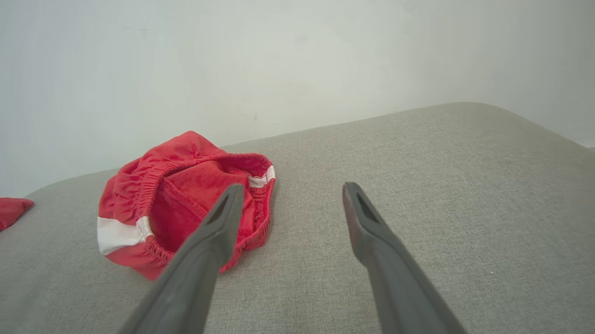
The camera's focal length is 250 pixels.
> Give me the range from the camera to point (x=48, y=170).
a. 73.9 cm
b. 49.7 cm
a
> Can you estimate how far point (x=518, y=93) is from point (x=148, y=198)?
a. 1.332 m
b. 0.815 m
b
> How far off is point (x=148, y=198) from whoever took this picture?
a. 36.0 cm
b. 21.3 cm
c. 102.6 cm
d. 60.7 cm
b
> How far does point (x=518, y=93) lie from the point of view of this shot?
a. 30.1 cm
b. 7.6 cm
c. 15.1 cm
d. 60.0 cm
d
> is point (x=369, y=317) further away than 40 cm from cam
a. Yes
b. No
b
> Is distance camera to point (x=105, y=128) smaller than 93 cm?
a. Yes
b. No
a
